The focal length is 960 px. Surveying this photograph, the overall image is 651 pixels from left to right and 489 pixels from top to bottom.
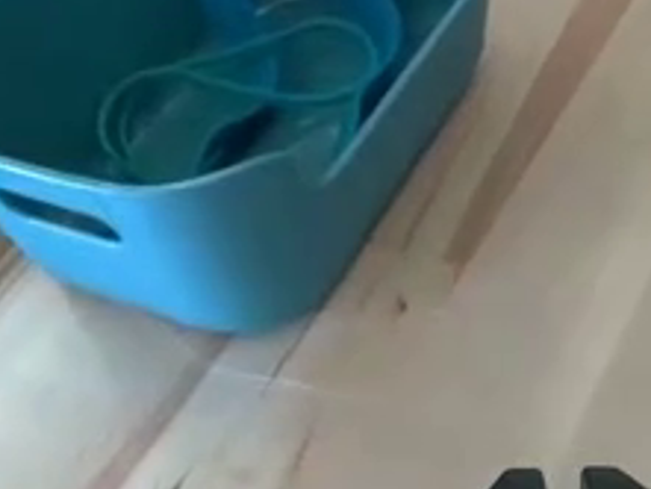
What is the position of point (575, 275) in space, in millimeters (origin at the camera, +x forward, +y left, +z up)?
(231, -62, -7)

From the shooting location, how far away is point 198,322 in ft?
0.762

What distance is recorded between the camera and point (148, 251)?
21.0 cm

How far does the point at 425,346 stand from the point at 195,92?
0.115 meters

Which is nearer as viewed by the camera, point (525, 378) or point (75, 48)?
point (525, 378)

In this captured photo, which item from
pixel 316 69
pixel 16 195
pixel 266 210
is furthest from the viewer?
pixel 316 69

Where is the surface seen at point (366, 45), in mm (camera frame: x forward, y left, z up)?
(289, -13, 58)

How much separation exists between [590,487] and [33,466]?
16.3cm

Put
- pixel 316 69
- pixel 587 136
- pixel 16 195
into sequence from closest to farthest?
1. pixel 16 195
2. pixel 587 136
3. pixel 316 69

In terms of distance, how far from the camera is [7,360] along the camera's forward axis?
0.251m

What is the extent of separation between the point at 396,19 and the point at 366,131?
7.9 centimetres

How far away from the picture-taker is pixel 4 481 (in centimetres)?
22.5

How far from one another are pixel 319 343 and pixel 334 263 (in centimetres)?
2.0

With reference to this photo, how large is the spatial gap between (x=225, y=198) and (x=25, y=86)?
3.79 inches

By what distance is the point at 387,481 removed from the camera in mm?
203

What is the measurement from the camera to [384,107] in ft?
0.751

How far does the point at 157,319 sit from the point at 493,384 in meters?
0.088

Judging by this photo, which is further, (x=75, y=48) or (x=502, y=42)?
(x=502, y=42)

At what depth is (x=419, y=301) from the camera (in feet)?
0.773

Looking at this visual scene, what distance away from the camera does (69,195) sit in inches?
7.96

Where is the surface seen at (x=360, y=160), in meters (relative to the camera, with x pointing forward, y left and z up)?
(0.225, -0.009, 0.019)

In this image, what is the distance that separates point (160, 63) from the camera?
29.9cm
